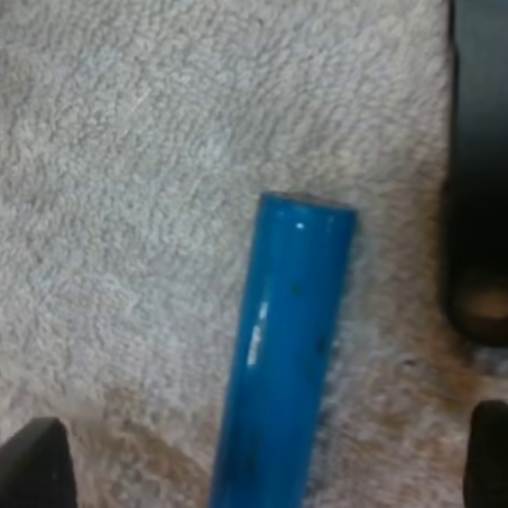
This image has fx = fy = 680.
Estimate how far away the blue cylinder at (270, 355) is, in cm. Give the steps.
True size: about 1.7 cm
Edges: (236, 349), (326, 365)
Apparent size = sqrt((326 - 236)^2 + (365 - 349)^2) = 91 px
Depth = focal length * true size / apparent size = 680 * 1.7 / 91 = 12.7 cm
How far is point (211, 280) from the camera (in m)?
0.138
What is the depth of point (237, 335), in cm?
12.8
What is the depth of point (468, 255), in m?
0.113
